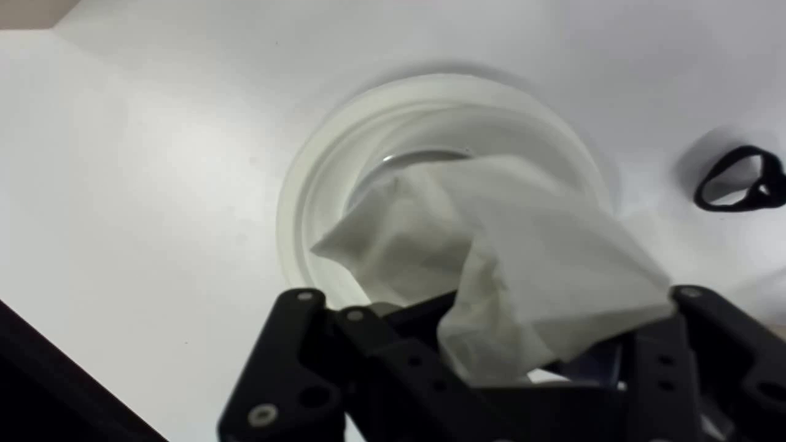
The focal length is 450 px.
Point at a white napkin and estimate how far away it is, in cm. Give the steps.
Pixel: (473, 226)
Edges: (393, 175), (592, 344)
Apparent span = √((592 − 393)² + (344 − 175)²) = 261 px
Actual span ≈ 7.7 cm
Distance from the camera = focal length × actual span ÷ apparent span = 450 × 7.7 ÷ 261 = 13.3 cm
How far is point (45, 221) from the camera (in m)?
0.231
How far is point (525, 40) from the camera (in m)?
0.185
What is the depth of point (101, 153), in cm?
21.5
